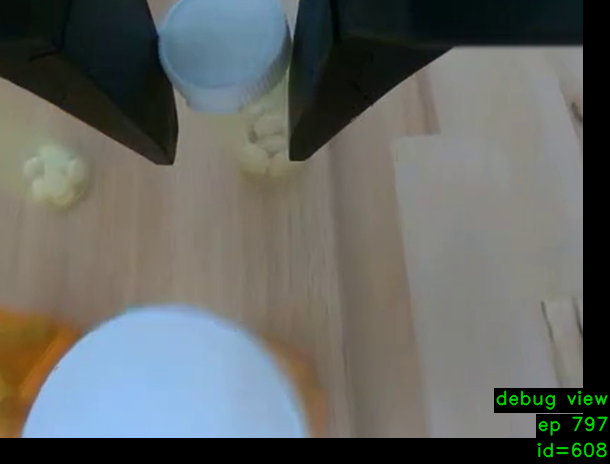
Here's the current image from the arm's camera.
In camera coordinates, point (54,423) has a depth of 68mm.
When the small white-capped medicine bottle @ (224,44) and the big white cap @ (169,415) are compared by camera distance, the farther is the small white-capped medicine bottle.
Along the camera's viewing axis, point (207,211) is 148mm out.
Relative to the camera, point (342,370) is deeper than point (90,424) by 60mm.
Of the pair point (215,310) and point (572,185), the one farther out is point (572,185).
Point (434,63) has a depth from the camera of 201mm.
